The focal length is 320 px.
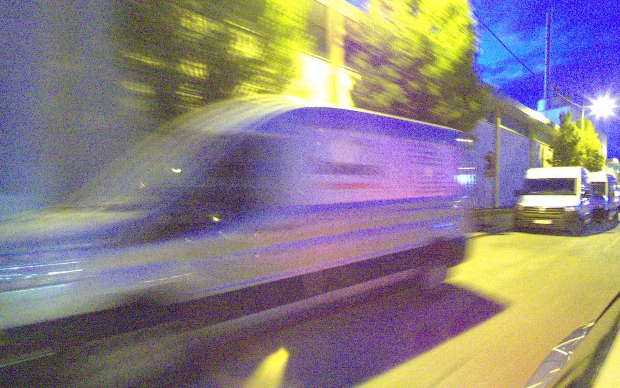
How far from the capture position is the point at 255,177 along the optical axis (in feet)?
9.16

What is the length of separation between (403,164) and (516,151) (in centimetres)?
2690

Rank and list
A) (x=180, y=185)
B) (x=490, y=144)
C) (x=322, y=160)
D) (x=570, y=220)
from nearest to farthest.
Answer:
1. (x=180, y=185)
2. (x=322, y=160)
3. (x=570, y=220)
4. (x=490, y=144)

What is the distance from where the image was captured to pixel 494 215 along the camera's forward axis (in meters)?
17.3

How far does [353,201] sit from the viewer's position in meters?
3.42

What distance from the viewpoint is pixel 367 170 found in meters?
3.58

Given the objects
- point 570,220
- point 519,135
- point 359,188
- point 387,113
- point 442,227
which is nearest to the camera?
point 359,188

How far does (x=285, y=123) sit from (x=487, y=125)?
22794mm

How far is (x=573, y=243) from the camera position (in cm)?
933

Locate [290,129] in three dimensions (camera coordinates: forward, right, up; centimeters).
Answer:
(301, -15, 55)

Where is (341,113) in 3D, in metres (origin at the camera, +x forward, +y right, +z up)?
(3.36, 0.37, 0.78)

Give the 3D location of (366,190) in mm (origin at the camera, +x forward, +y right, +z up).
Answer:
(3572, 669, -1)

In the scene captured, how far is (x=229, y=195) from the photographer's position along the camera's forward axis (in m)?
2.62

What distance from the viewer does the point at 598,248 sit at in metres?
8.47

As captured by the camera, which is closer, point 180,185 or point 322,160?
point 180,185

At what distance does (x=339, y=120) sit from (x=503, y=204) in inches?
995

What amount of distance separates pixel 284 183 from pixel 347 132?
1.01 m

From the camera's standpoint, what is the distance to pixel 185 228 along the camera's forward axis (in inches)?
149

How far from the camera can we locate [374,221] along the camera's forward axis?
3.61 meters

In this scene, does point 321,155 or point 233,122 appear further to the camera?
point 321,155

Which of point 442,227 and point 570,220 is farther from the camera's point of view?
point 570,220

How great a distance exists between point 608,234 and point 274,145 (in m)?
13.9

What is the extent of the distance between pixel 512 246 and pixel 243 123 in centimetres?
891
